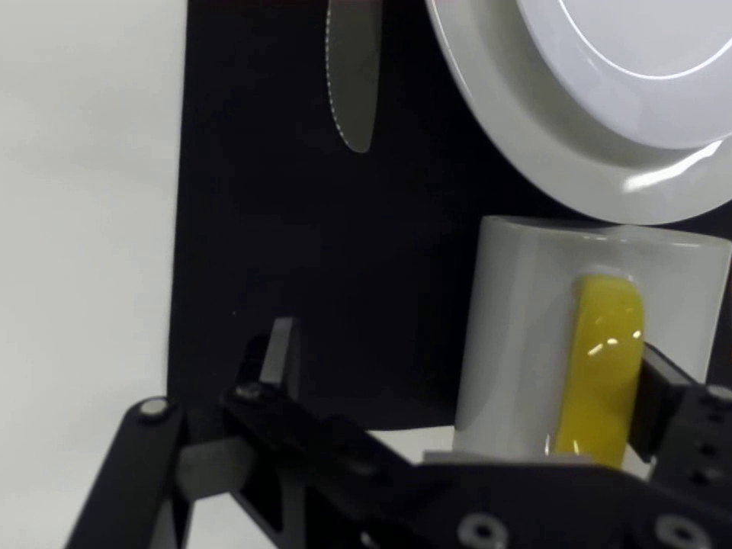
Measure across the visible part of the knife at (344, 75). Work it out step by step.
True span: about 2.0 cm
Endpoints: (325, 75), (378, 76)
Apparent span = sqrt((378 - 325)^2 + (76 - 75)^2) = 53 px
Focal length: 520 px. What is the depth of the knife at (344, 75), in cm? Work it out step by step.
Depth = focal length * true span / apparent span = 520 * 2.0 / 53 = 19.6 cm
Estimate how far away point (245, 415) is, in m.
0.11
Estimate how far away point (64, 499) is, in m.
0.19
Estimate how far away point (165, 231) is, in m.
0.18
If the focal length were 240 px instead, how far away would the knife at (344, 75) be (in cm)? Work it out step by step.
Depth = focal length * true span / apparent span = 240 * 2.0 / 53 = 9.1 cm
